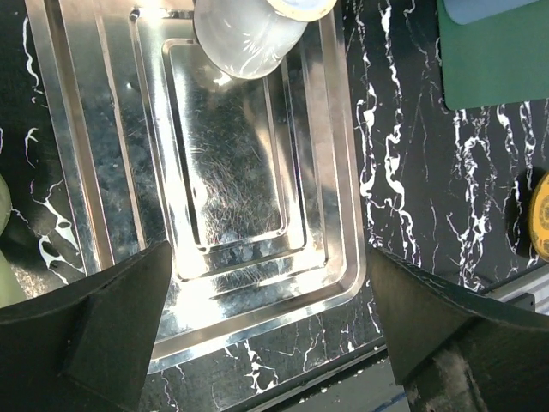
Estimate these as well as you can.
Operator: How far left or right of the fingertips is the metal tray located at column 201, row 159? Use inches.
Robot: 2.5 inches left
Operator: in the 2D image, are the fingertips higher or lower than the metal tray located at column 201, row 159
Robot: lower
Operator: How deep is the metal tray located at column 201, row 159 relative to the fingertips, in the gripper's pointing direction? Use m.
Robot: 0.134 meters
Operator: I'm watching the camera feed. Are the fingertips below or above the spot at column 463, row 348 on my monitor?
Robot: above
